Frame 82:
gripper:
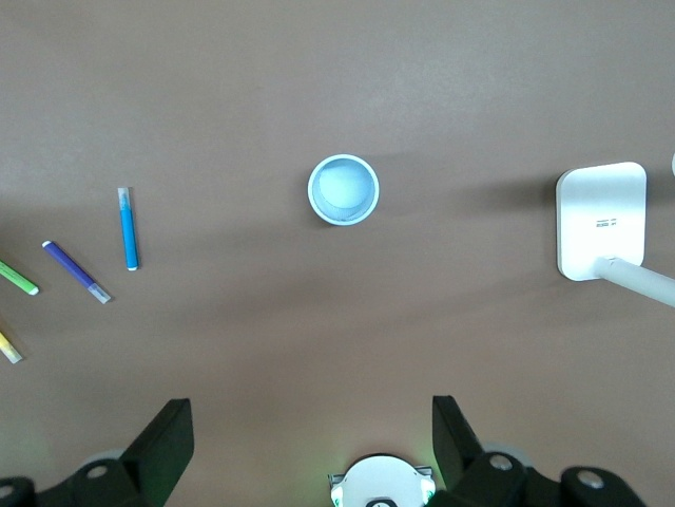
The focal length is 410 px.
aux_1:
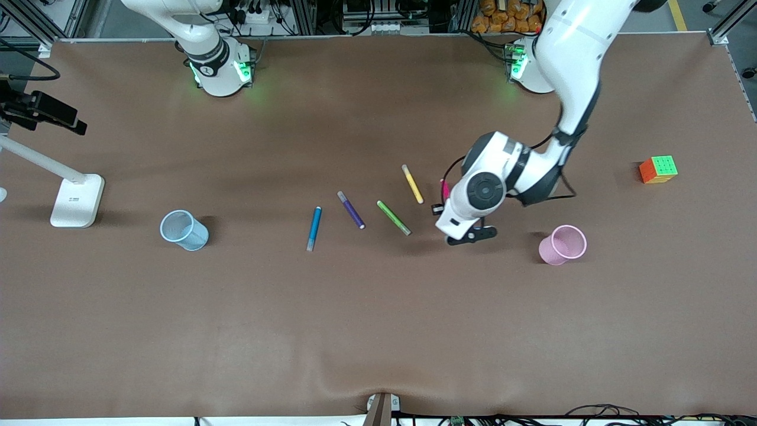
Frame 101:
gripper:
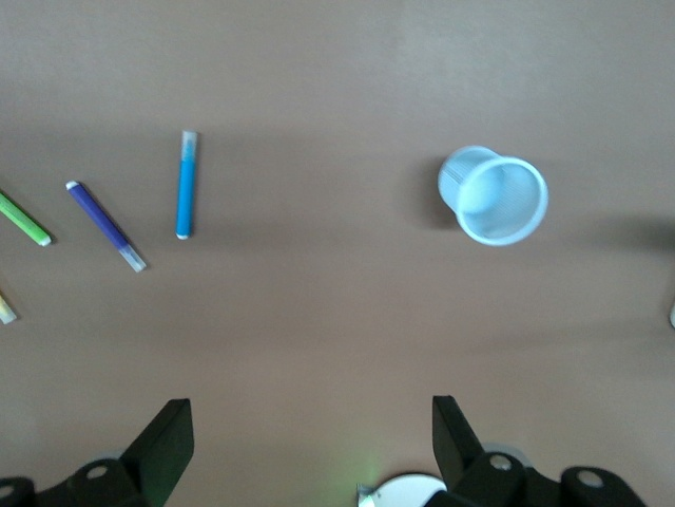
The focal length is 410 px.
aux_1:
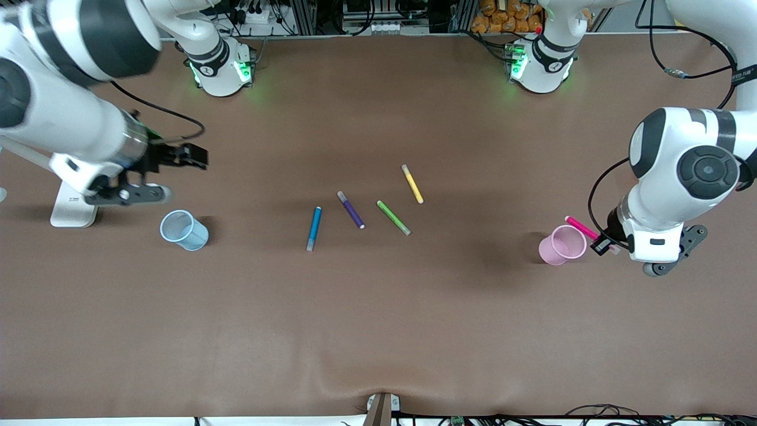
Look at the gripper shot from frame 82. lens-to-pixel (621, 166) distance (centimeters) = 57.2
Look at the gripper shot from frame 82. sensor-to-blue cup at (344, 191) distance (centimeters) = 59.7
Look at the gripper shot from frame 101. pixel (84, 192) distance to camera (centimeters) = 49.5
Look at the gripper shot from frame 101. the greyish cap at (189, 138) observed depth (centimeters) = 47.6
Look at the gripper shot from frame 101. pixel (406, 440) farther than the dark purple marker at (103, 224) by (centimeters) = 14.1
